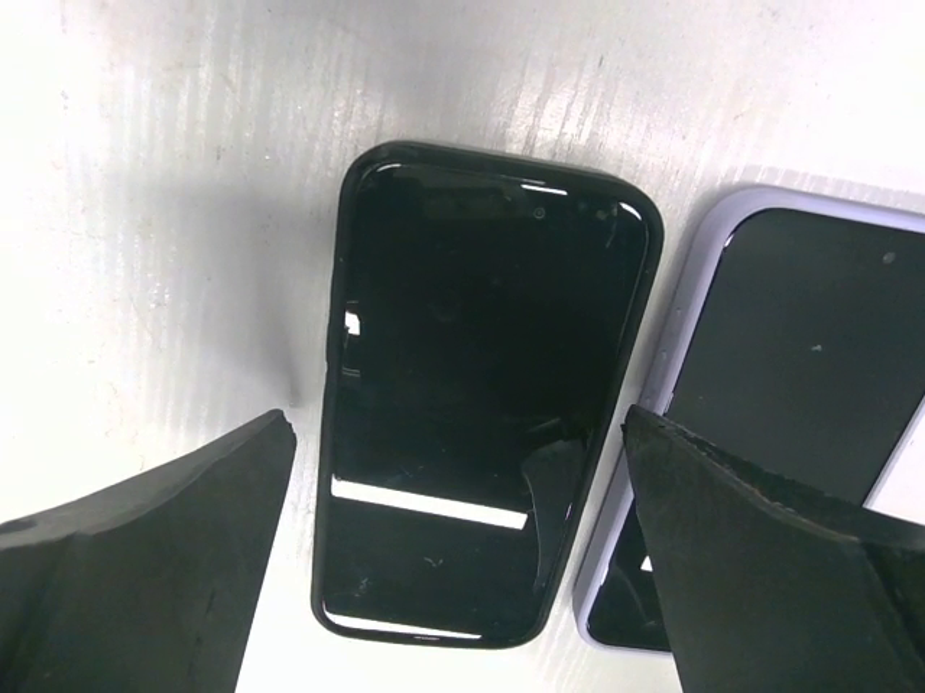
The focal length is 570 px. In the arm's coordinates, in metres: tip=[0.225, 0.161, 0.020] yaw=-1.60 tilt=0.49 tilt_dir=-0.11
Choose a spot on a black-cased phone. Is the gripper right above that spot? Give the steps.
Black-cased phone: pixel (484, 390)
Where the gripper would land: (458, 414)
Error right in the picture ≈ 0.007 m
Error up in the picture ≈ 0.007 m
Picture right, in the arm's axes = (cos(yaw), sin(yaw)) = (cos(-1.60), sin(-1.60)) = (-0.029, -1.000)
Picture up, in the arm's axes = (-sin(yaw), cos(yaw)) = (1.000, -0.029)
Move = error right × picture right + error up × picture up = 0.007 × (-0.029, -1.000) + 0.007 × (1.000, -0.029) = (0.007, -0.007) m
Goal = tip + move = (0.225, 0.161) + (0.007, -0.007) = (0.232, 0.154) m
Length of the move = √(0.007² + (-0.007)²) = 0.010 m
Lined up (within 0.02 m)? 0.010 < 0.02, so yes
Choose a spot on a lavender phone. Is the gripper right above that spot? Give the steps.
Lavender phone: pixel (795, 376)
Where the gripper would land: (458, 414)
Error right in the picture ≈ 0.088 m
Error up in the picture ≈ 0.012 m
Picture right, in the arm's axes = (cos(yaw), sin(yaw)) = (cos(-1.60), sin(-1.60)) = (-0.029, -1.000)
Picture up, in the arm's axes = (-sin(yaw), cos(yaw)) = (1.000, -0.029)
Move = error right × picture right + error up × picture up = 0.088 × (-0.029, -1.000) + 0.012 × (1.000, -0.029) = (0.009, -0.088) m
Goal = tip + move = (0.225, 0.161) + (0.009, -0.088) = (0.234, 0.073) m
Length of the move = √(0.009² + (-0.088)²) = 0.088 m
Lined up (within 0.02 m)? 0.088 ≥ 0.02, so no
